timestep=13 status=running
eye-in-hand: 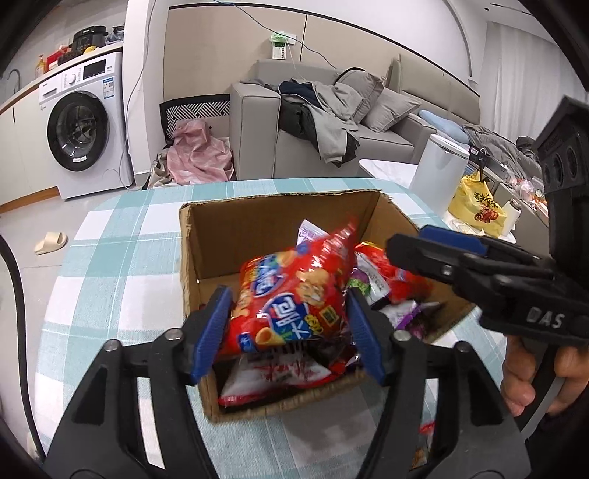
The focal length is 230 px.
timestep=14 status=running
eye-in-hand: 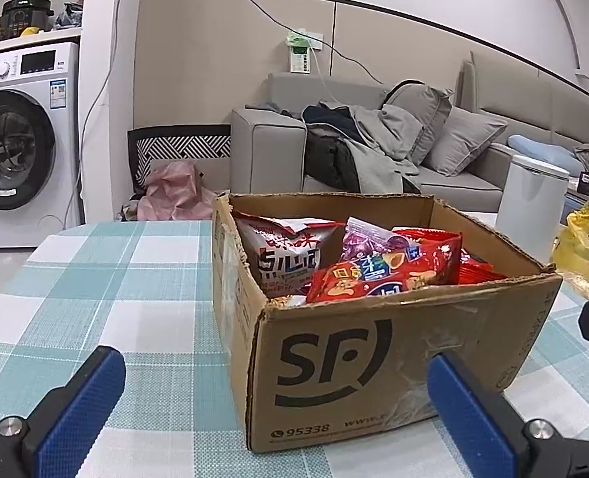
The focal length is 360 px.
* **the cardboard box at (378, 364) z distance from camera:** 7.5 in
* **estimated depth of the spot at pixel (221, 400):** 10.4 in
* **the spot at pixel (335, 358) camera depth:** 7.1 in
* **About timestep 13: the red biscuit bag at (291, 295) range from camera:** 4.7 in
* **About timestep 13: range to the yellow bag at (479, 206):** 27.0 in
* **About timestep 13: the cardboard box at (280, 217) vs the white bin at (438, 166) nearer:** the cardboard box
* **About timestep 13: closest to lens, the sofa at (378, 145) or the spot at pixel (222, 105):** the sofa at (378, 145)
